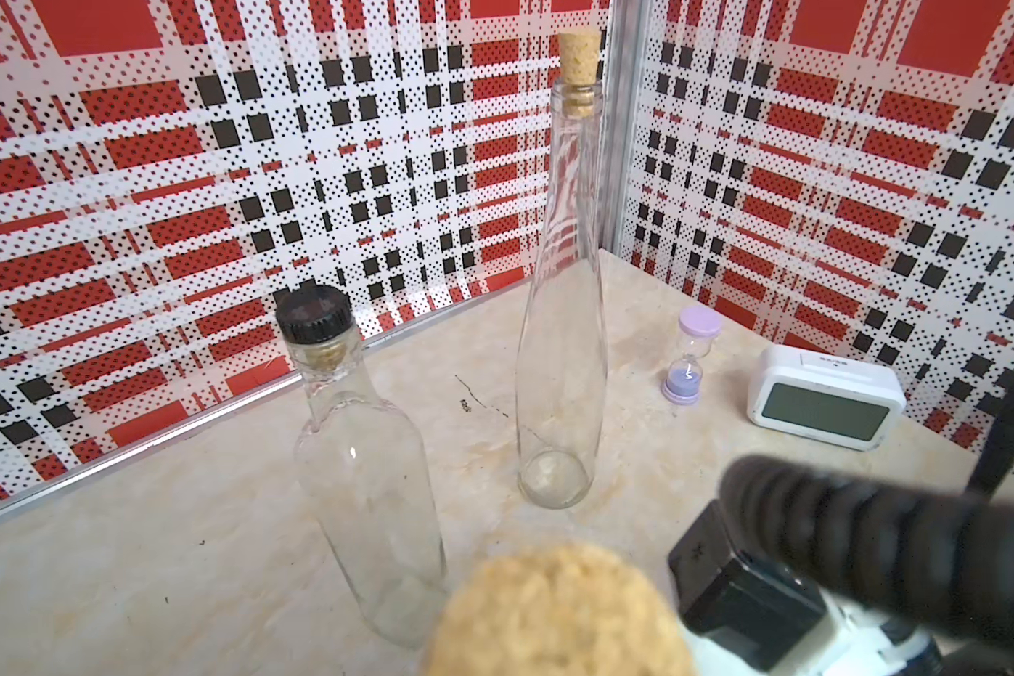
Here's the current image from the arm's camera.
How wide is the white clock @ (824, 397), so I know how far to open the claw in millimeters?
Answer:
82
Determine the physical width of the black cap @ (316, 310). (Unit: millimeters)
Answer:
29
